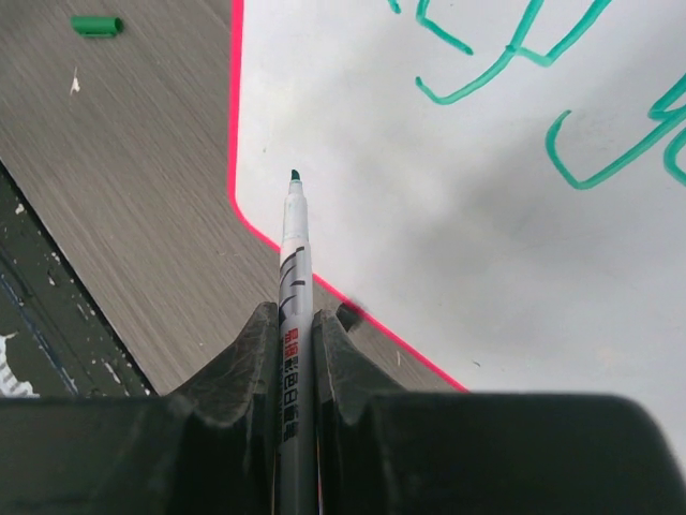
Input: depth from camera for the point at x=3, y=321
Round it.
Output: About 38 cm from the camera.
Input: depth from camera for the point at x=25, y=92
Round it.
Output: About 38 cm from the camera.
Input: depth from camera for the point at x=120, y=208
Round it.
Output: About 36 cm from the camera.
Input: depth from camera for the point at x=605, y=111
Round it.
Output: About 10 cm from the camera.
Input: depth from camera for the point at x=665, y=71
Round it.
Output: About 9 cm from the camera.
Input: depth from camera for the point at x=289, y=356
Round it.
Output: About 12 cm from the camera.
